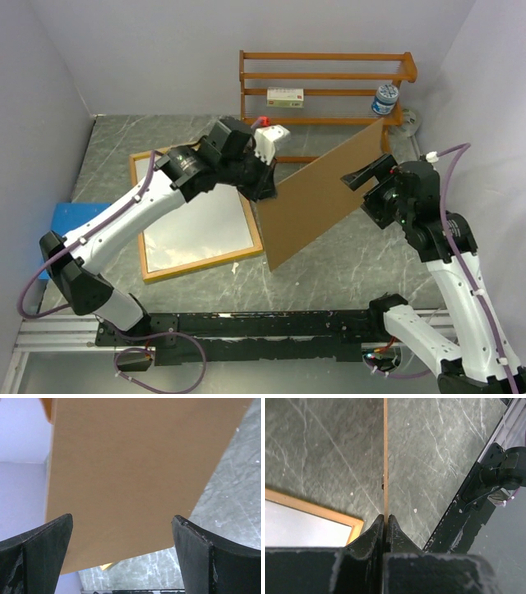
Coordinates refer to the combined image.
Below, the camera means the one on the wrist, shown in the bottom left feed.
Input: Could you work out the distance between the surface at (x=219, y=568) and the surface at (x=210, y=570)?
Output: 0.8 centimeters
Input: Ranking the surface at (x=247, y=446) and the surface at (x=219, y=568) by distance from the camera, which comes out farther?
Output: The surface at (x=247, y=446)
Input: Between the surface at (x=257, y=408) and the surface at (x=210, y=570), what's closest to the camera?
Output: The surface at (x=210, y=570)
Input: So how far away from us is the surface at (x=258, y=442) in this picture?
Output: 29.7 centimeters
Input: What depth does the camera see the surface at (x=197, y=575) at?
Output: 9.4 centimeters
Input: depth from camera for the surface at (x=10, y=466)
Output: 88.6 centimeters
